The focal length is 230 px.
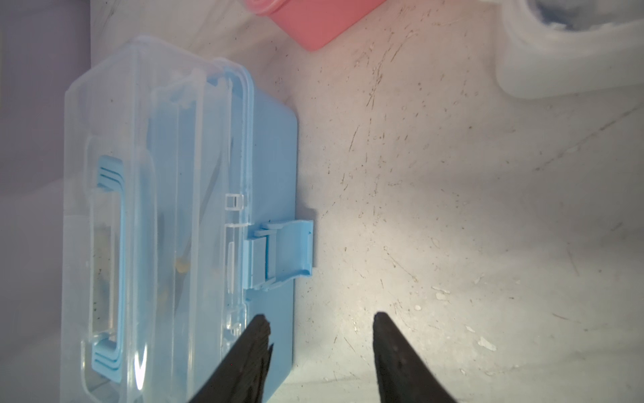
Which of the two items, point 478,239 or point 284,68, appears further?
point 284,68

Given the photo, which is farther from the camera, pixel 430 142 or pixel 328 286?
pixel 328 286

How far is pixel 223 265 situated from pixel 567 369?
218 mm

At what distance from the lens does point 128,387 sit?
0.431 ft

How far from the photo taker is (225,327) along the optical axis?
15.7 cm

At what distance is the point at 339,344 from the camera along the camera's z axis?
20.2cm

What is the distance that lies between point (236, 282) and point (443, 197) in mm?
158

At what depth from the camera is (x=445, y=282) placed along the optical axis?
0.533ft

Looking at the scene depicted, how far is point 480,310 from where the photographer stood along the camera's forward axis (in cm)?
15.3

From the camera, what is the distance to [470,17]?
0.157 meters

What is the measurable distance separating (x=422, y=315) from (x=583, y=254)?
0.327 ft

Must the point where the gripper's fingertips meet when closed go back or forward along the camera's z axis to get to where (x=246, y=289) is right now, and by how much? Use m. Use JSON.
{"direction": "forward", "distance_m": 0.067}

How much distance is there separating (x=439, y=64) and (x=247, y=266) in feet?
0.639

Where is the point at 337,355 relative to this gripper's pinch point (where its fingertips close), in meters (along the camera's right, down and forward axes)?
(0.017, 0.080, 0.107)

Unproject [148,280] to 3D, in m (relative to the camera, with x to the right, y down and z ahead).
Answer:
(-0.099, 0.044, 0.131)

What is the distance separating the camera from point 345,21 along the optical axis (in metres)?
0.190

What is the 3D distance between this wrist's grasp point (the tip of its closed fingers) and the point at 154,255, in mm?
105

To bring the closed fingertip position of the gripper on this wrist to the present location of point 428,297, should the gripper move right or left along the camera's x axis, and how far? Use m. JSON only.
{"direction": "right", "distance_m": 0.081}

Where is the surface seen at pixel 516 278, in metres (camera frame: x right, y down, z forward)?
(0.126, 0.048, 0.144)

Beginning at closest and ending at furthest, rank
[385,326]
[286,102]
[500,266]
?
[385,326]
[500,266]
[286,102]

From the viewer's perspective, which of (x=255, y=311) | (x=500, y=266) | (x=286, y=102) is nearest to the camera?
(x=500, y=266)

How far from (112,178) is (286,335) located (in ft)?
0.600

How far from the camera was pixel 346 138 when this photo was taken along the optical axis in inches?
7.91

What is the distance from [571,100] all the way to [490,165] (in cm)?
5.1

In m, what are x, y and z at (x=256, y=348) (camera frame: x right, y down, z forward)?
(-0.022, 0.049, 0.079)

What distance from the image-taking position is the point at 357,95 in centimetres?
19.7

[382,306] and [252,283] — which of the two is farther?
[382,306]
